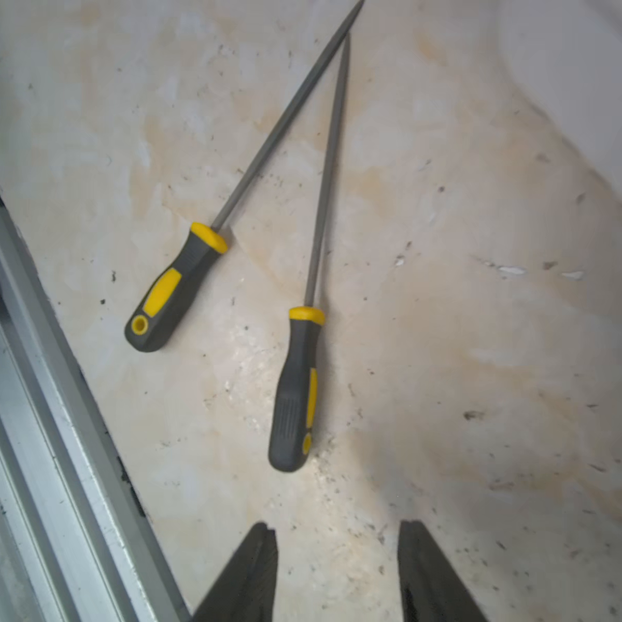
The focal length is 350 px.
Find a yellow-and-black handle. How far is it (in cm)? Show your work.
Pixel: (168, 299)
Edge pixels: (136, 348), (213, 230)
Span in pixels = sqrt((213 - 136)^2 + (348 - 230)^2) = 141 px
Real span: about 6.0 cm
Distance = focal length * real span / span in pixels = 350 * 6.0 / 141 = 14.9 cm
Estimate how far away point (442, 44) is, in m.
0.14
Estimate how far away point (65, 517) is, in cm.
17.4
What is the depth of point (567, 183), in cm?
13.0
